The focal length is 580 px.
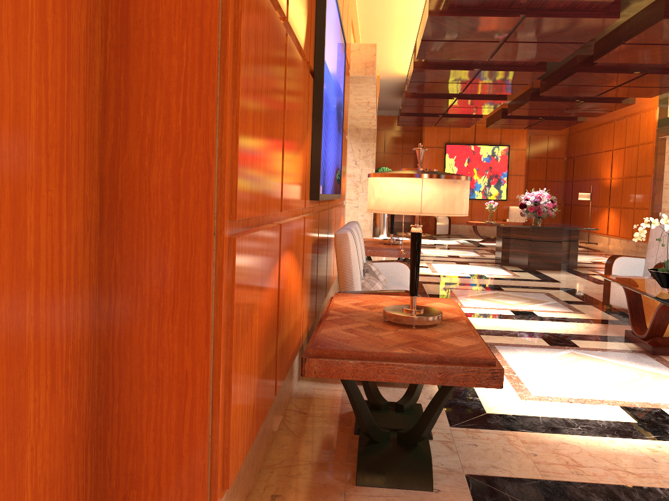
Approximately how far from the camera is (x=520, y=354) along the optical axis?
4412 mm

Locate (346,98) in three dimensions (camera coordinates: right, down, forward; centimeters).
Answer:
(14, -148, 666)

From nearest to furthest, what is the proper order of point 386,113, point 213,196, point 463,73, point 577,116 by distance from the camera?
point 213,196, point 463,73, point 577,116, point 386,113

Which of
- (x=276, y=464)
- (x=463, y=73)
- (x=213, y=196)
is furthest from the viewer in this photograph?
(x=463, y=73)

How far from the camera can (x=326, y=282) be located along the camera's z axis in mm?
4895

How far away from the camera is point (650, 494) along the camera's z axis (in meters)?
2.35

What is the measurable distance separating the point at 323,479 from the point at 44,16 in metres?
1.95

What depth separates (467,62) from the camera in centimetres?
944

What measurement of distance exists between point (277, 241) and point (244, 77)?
84 centimetres

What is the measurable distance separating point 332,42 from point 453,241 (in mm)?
12237

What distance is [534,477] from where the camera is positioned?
2.46 metres

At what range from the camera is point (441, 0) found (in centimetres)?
672

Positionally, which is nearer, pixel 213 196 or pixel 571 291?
pixel 213 196

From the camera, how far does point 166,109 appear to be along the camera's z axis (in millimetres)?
1586

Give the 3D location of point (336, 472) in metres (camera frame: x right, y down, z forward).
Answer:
(0.01, 1.04, 2.44)

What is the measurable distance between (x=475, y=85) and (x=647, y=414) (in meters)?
8.43

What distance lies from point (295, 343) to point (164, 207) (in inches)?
64.2

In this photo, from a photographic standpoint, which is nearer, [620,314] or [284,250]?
[284,250]

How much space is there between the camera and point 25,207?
128 cm

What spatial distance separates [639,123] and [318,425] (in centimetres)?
1448

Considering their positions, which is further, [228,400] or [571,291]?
[571,291]

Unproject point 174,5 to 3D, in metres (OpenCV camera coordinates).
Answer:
(-0.43, -0.60, 1.57)

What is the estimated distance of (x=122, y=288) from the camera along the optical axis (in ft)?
5.33
